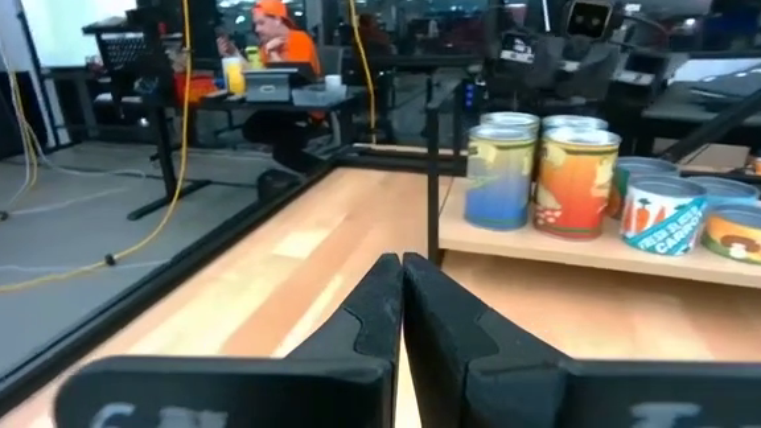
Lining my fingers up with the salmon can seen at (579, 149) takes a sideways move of eight inches right.
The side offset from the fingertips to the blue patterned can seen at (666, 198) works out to ten inches right.
